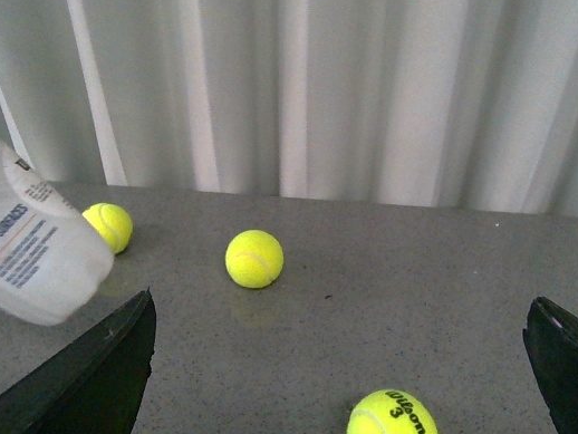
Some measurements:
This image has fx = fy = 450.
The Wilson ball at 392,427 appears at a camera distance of 30.1 cm.
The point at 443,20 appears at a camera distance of 55.2 cm.
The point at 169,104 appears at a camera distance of 68.4 cm.
